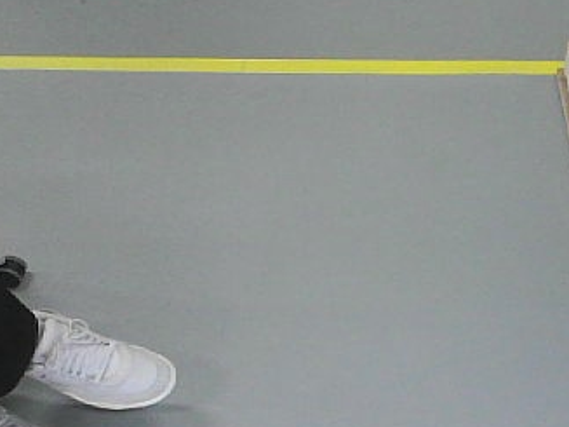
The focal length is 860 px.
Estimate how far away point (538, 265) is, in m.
1.69
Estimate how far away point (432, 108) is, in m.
2.04
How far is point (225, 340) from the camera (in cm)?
156.8
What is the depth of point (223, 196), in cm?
180.9
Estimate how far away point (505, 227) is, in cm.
175.6
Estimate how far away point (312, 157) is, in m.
1.90
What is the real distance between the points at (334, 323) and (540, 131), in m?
0.69
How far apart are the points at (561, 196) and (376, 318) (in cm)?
50.5
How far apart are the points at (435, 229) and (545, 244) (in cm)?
22.7
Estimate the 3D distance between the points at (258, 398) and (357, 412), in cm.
17.4
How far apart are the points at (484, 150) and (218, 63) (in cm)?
71.1
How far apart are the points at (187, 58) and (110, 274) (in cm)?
67.7
